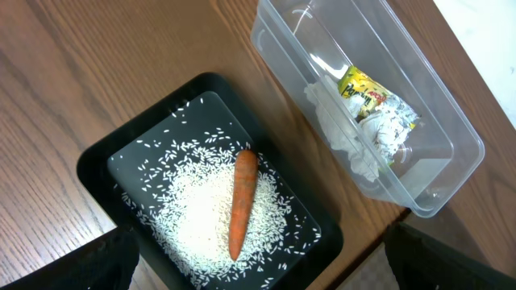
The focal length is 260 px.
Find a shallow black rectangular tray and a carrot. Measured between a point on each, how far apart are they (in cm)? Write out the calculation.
Shallow black rectangular tray: at (296, 278), depth ~ 32.9 cm
Carrot: at (246, 164), depth ~ 31.1 cm
Difference in the image plane ~ 15.8 cm
Depth difference = 32.9 - 31.1 = 1.8 cm
Straight-line distance = sqrt(difference in the image plane**2 + depth difference**2) = sqrt(15.8**2 + 1.8**2) = 15.9 cm
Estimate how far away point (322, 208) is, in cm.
33.6
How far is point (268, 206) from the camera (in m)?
0.337
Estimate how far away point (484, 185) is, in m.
0.435
